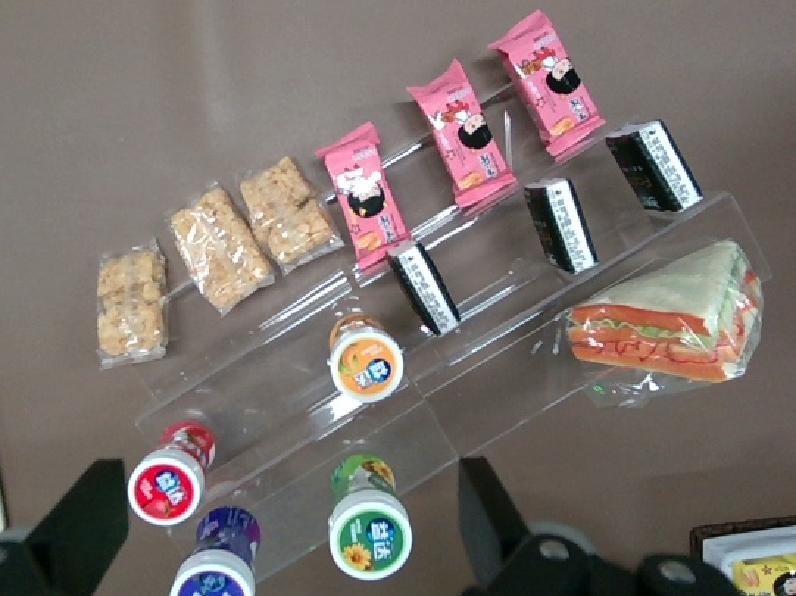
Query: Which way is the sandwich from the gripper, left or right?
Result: Right.
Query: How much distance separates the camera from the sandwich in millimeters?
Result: About 349 millimetres.
